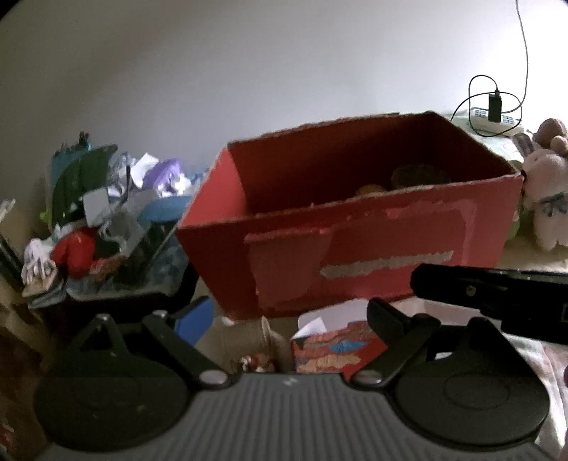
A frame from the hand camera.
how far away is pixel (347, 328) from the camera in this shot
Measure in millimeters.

194 mm.

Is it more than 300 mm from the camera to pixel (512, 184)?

No.

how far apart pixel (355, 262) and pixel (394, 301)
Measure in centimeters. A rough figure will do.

7 cm.

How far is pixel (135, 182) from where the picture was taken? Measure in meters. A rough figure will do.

0.53 m.

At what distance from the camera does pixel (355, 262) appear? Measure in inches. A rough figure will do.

8 in.

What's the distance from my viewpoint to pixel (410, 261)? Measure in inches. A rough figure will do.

8 in.

